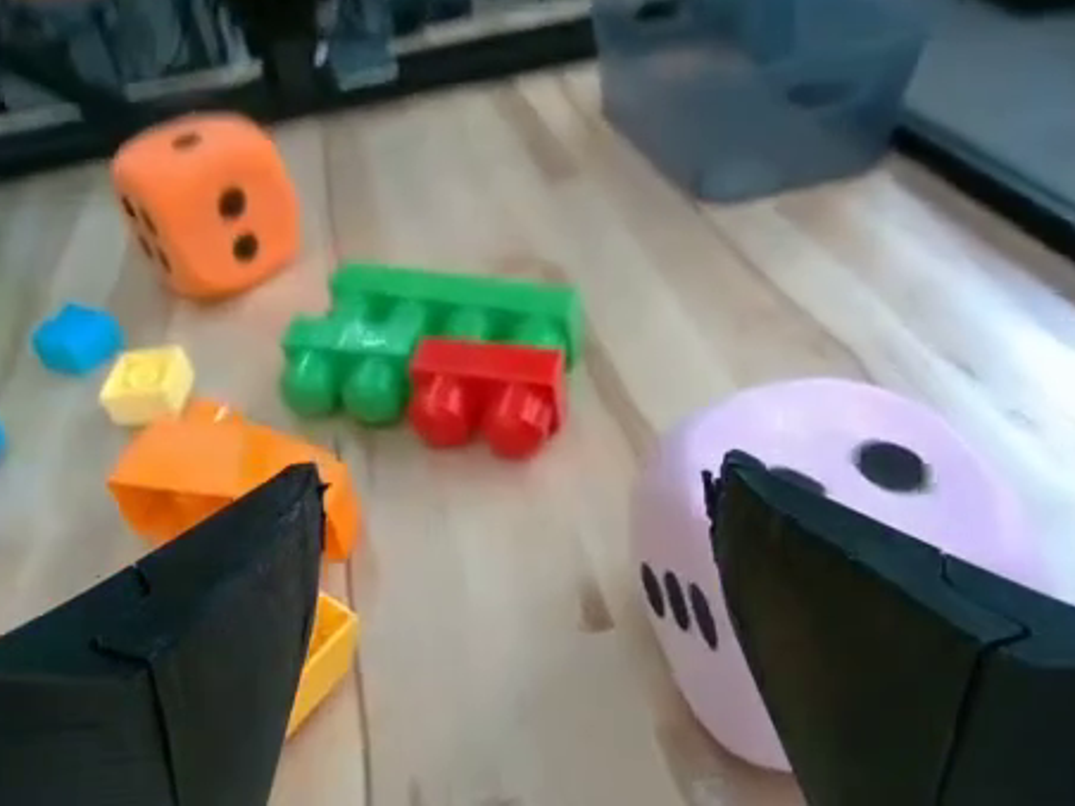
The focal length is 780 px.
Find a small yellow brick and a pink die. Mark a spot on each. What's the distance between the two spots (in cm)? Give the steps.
Small yellow brick: pixel (146, 388), depth ~ 35.8 cm
Pink die: pixel (838, 436), depth ~ 20.3 cm
Offset across the image ~ 24.4 cm
Depth offset = 35.8 - 20.3 = 15.5 cm
Straight-line distance = sqrt(offset across the image**2 + depth offset**2) = sqrt(24.4**2 + 15.5**2) = 28.9 cm
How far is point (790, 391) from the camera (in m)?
0.22
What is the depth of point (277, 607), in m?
0.08
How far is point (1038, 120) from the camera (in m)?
2.29
